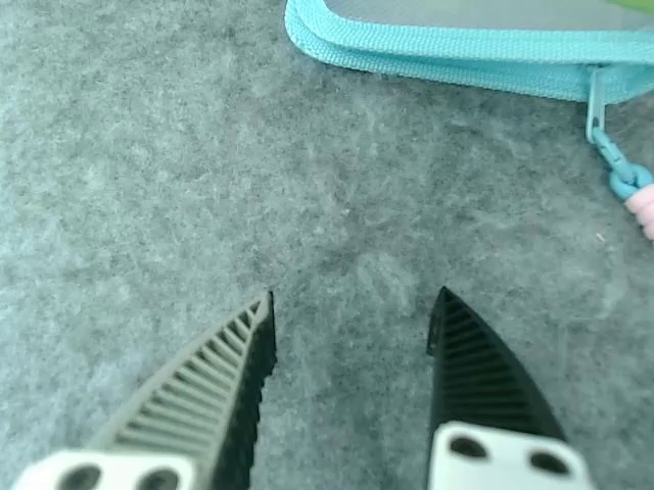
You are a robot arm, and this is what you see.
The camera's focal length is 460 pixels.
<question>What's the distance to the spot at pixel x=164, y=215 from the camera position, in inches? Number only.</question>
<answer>6.7</answer>
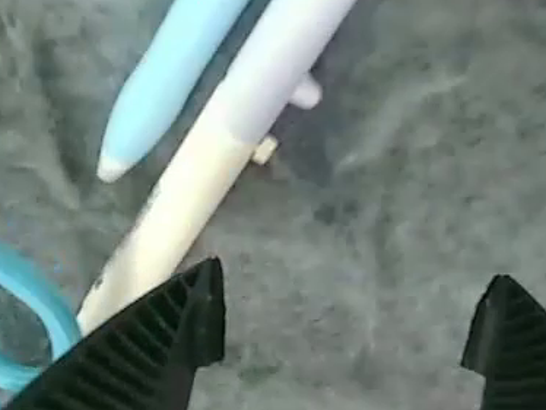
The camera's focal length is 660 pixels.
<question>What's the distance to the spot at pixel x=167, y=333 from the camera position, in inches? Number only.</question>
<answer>4.4</answer>
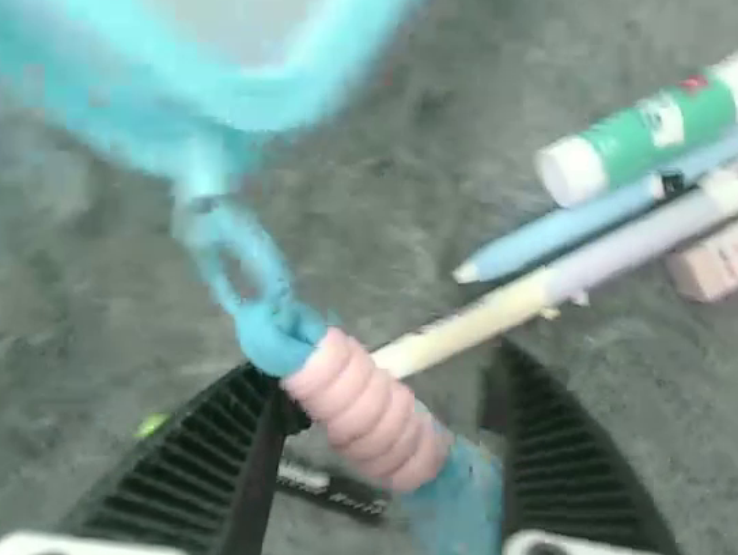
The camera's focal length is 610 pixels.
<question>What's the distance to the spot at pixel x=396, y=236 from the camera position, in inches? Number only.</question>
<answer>8.0</answer>
